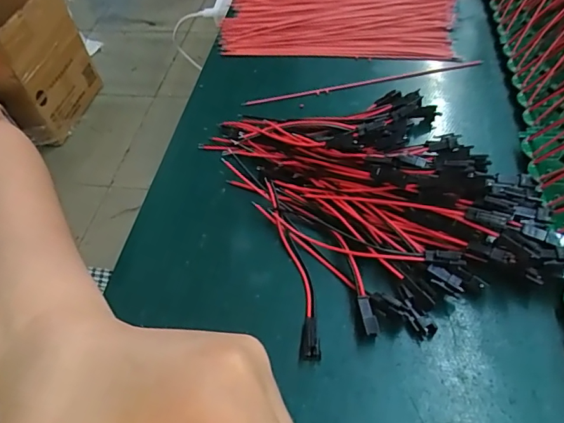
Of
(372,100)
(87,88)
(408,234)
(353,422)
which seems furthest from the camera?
(87,88)

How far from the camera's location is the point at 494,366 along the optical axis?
201mm

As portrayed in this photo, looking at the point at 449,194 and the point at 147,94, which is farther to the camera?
the point at 147,94

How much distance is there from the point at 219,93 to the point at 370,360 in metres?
0.212

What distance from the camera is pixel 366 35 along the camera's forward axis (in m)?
0.361

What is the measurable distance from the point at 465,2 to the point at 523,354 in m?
0.301

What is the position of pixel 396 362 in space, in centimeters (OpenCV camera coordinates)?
(5.2, 6.8, 20.5)

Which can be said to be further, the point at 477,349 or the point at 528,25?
the point at 528,25

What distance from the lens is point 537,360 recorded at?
201mm

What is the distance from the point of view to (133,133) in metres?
1.375

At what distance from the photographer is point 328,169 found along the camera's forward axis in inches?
10.09

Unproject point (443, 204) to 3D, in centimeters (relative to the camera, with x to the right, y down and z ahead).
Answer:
(7.9, -0.3, 22.4)

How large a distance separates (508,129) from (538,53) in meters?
0.057

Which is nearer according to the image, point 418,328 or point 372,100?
point 418,328

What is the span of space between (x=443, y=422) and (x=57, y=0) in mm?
1480

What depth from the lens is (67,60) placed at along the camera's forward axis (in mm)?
1332

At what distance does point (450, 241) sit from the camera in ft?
0.730

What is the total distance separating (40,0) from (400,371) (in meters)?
1.435

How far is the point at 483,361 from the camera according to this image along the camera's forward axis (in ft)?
0.662

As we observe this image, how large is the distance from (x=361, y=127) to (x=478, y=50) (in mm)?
152

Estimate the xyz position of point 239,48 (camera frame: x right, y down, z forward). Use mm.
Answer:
(-34, -131, 366)

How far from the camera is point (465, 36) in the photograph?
1.206ft

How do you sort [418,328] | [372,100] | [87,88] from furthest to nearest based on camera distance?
[87,88] → [372,100] → [418,328]
